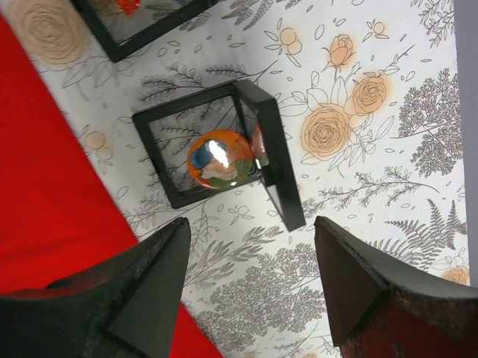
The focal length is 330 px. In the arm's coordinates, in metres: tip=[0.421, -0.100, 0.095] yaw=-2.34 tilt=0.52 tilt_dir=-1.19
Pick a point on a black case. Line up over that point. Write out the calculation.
Black case: at (255, 104)
Spot straight below the gripper: (227, 170)
Error right in the picture ≈ 0.004 m
Error up in the picture ≈ 0.053 m
Picture right, in the arm's axes = (cos(yaw), sin(yaw)) = (cos(-2.34), sin(-2.34)) = (-0.696, -0.718)
Picture up, in the arm's axes = (-sin(yaw), cos(yaw)) = (0.718, -0.696)
Move = error right × picture right + error up × picture up = 0.004 × (-0.696, -0.718) + 0.053 × (0.718, -0.696) = (0.035, -0.040) m
Target = tip + move = (0.421, -0.100) + (0.035, -0.040) = (0.456, -0.140) m
Distance to move = √(0.035² + (-0.040)²) = 0.053 m
Lined up before moving (within 0.02 m)? 0.053 ≥ 0.02, so no
